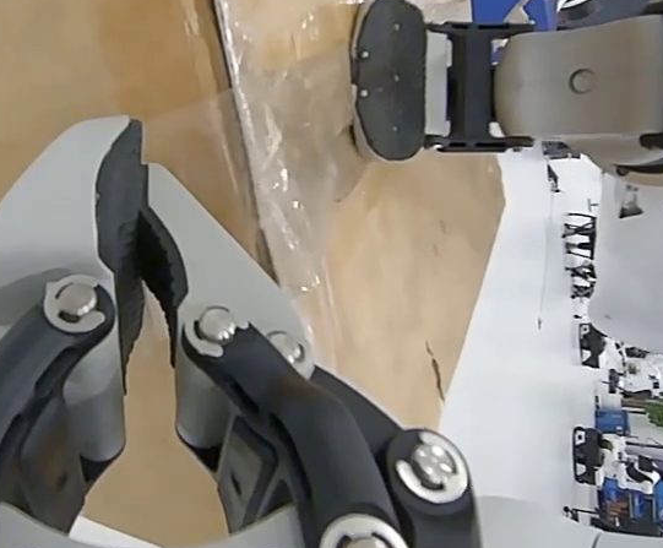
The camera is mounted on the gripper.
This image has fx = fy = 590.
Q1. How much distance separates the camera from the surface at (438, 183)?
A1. 0.280 meters

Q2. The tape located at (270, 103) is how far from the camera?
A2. 0.139 meters

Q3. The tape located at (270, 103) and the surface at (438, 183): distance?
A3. 0.153 meters

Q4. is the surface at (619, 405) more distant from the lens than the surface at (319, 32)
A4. yes

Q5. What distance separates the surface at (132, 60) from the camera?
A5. 0.123 meters

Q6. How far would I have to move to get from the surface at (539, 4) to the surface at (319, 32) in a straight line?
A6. 1.062 meters

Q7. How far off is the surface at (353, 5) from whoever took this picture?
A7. 0.195 meters

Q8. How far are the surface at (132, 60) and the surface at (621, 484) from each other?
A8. 7.885 meters

